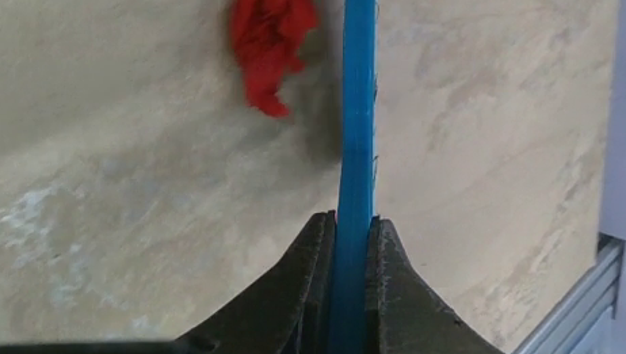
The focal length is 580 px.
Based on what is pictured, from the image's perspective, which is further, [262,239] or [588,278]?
[588,278]

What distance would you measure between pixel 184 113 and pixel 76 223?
1.87 inches

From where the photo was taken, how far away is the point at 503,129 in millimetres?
333

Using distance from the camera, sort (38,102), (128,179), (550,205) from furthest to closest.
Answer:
(550,205)
(128,179)
(38,102)

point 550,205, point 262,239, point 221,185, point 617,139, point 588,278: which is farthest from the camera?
point 588,278

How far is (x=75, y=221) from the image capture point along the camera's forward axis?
0.630 ft

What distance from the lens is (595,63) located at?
0.384 m

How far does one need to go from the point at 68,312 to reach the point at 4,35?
9.0cm

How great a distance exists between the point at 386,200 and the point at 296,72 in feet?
0.304

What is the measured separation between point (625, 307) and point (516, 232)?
243 mm

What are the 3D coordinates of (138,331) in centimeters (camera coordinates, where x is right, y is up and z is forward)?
(-6.1, -5.4, 22.1)

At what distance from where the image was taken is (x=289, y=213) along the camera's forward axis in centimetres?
24.8

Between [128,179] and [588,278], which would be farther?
[588,278]

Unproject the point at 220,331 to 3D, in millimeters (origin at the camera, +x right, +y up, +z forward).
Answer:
(-12, -20, 80)

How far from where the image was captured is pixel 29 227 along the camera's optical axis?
0.184m

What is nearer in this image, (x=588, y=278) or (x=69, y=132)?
(x=69, y=132)

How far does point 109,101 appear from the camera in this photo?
0.184 meters

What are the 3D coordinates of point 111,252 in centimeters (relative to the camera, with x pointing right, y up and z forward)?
(-6.5, -2.4, 20.3)

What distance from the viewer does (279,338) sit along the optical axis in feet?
0.251

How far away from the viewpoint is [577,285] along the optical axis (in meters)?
0.493

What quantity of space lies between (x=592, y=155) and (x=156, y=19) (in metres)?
0.366

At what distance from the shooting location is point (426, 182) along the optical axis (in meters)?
0.301

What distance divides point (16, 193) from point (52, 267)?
0.028m
